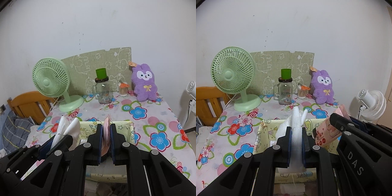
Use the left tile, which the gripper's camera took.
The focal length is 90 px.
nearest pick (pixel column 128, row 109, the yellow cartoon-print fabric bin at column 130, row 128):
yellow cartoon-print fabric bin at column 130, row 128
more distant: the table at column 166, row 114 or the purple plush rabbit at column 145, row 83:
purple plush rabbit
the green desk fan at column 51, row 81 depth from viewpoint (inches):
15
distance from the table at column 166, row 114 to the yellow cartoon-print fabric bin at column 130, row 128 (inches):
10
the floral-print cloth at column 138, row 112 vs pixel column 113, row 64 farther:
pixel column 113, row 64
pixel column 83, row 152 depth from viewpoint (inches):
3
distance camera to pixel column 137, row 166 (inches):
2
